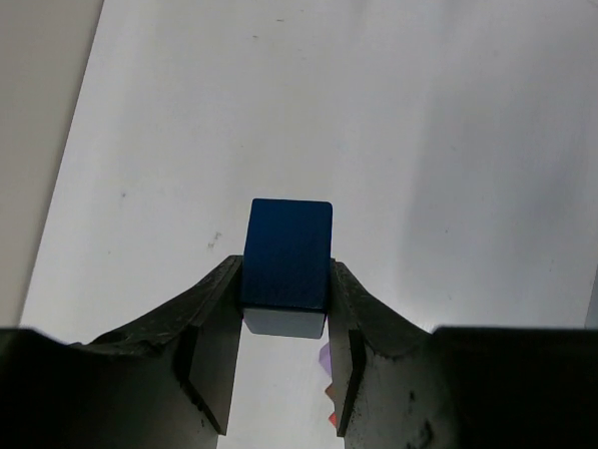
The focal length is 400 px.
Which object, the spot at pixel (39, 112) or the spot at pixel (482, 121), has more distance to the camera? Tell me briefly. The more distant is the spot at pixel (39, 112).
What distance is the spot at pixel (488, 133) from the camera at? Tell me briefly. About 37.7 centimetres from the camera.
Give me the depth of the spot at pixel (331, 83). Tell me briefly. Its depth is about 44.6 centimetres.
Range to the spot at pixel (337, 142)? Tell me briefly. That's 43.5 centimetres.
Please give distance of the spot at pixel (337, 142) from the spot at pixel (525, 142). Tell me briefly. Approximately 18.4 centimetres.
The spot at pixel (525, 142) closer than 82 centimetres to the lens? yep
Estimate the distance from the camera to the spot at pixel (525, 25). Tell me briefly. I'd say 37.5 centimetres.
